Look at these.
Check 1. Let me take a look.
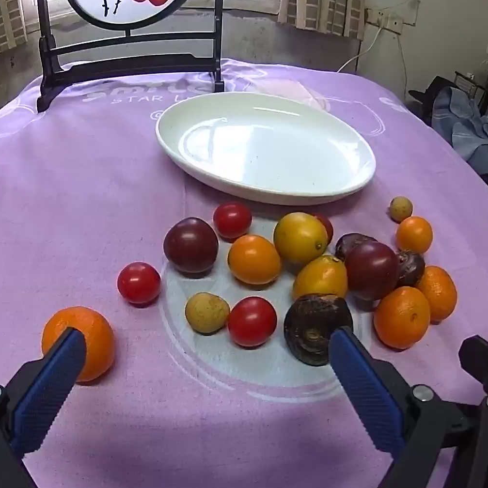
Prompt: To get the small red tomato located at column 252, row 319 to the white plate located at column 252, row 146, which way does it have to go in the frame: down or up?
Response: up

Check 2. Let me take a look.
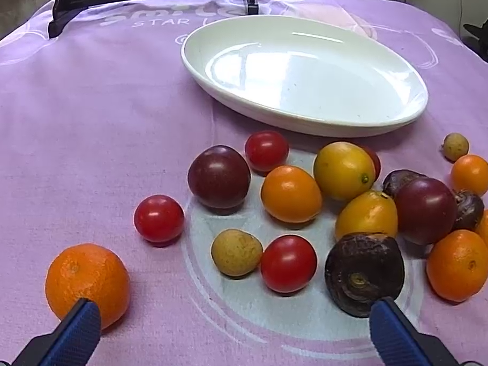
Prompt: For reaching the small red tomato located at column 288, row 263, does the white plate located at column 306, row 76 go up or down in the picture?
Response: down

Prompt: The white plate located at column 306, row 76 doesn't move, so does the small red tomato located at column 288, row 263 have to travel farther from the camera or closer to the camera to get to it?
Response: farther

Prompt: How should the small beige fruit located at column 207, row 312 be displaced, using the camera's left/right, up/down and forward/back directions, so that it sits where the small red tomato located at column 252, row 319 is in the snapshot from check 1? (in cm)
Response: right 2.7 cm, then down 0.3 cm, then back 0.6 cm

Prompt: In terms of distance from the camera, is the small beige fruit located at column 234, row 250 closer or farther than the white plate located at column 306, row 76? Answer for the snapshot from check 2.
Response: closer

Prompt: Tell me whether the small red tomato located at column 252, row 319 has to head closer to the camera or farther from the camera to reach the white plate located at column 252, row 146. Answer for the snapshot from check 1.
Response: farther

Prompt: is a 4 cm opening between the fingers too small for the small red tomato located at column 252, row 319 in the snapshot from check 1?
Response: no

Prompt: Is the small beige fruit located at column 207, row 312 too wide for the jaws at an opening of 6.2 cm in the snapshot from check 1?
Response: no

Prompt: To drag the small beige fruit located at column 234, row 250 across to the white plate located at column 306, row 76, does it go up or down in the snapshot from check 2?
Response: up

